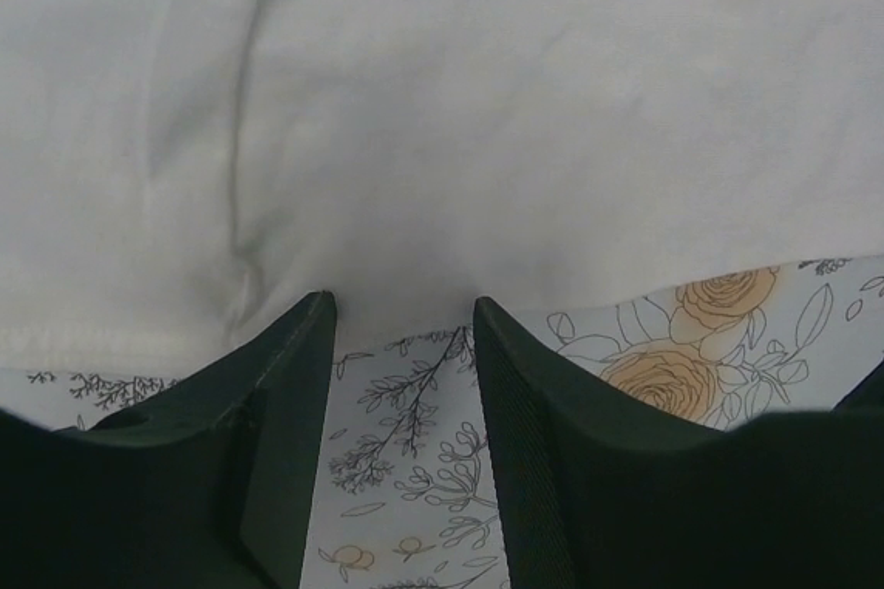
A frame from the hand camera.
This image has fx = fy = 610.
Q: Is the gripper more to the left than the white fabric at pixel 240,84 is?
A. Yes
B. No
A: B. No
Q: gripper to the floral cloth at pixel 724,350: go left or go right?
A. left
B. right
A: B. right
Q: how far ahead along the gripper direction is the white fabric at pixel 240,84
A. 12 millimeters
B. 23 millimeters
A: B. 23 millimeters
